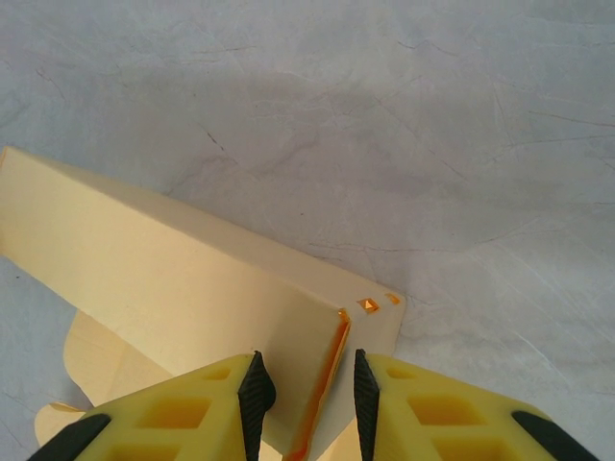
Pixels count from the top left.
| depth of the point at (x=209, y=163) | 0.231 m |
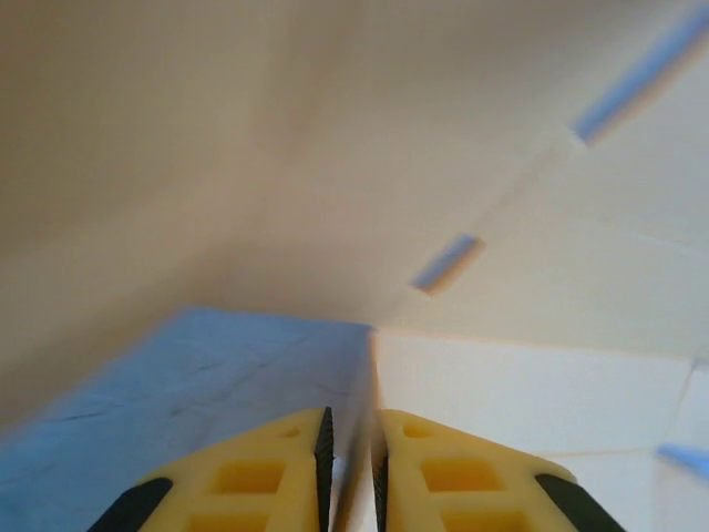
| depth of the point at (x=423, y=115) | 0.147 m |
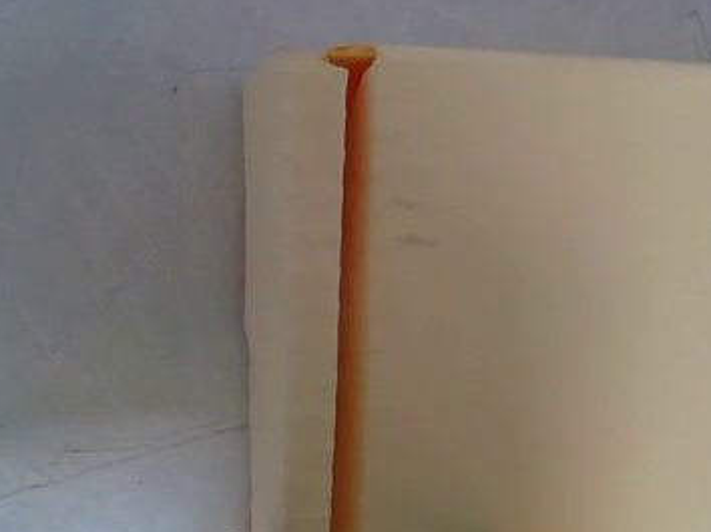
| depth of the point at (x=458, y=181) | 0.080 m |
